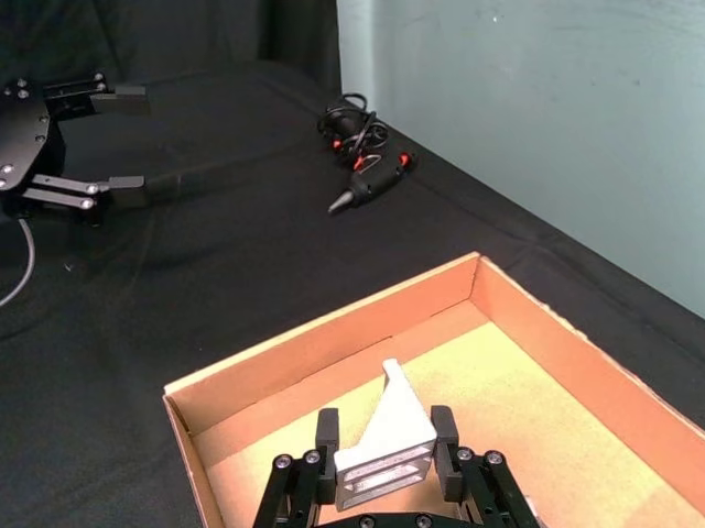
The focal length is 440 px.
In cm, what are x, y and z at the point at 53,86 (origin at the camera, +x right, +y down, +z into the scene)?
(-18.7, -11.2, 26.9)

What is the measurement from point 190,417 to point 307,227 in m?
0.191

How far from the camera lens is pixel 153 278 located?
32.0cm

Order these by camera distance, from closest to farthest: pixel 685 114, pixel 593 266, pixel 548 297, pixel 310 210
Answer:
pixel 548 297, pixel 593 266, pixel 310 210, pixel 685 114

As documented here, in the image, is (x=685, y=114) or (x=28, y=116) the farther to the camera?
(x=685, y=114)

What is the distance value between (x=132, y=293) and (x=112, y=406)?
0.091 metres

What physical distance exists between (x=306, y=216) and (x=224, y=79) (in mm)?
375

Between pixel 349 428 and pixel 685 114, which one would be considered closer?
pixel 349 428

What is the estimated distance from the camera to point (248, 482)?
0.211 meters

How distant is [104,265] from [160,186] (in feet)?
0.373

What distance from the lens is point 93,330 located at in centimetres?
28.2

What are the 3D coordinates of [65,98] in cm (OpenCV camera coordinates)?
(-17.9, -10.4, 26.8)

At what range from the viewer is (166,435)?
0.230 metres

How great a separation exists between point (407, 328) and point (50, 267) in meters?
0.271

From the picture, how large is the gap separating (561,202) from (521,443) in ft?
1.787

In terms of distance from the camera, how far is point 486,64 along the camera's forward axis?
0.705m

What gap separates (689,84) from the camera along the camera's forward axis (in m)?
0.478

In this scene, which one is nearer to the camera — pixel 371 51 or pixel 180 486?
pixel 180 486

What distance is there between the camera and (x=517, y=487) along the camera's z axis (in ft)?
0.404

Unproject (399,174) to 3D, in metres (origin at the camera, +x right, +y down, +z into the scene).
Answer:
(0.045, -0.087, 0.415)

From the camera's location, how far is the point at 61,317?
0.290 metres

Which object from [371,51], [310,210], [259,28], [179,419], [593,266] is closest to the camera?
[179,419]

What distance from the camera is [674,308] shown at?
29.9 cm
